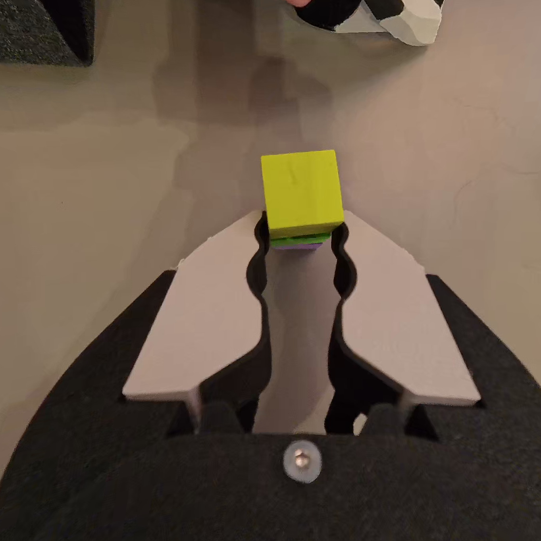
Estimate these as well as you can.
Question: Could you check if the yellow cube at 301,189 is closer to the camera than 30 cm?
Answer: yes

Question: What is the depth value of pixel 343,326? Reply in plain English.
Answer: Roughly 7.7 cm from the viewpoint.

Question: which is deeper pixel 425,404 or pixel 74,187
Reply in plain English.
Answer: Pixel 74,187 is the farther one.

